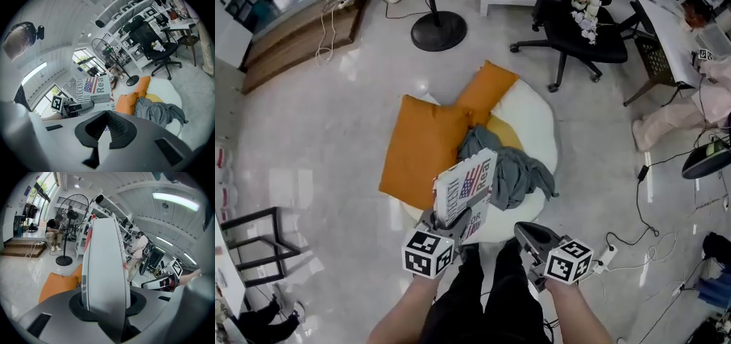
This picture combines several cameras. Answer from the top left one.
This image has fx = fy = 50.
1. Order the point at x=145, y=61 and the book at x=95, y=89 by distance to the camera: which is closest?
book at x=95, y=89
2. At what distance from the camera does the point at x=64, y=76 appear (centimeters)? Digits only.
287.2
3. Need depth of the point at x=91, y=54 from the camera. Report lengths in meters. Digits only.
6.309
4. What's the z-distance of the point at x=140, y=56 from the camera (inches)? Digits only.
57.6
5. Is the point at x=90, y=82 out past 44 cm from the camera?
no
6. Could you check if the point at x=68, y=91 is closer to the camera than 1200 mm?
no
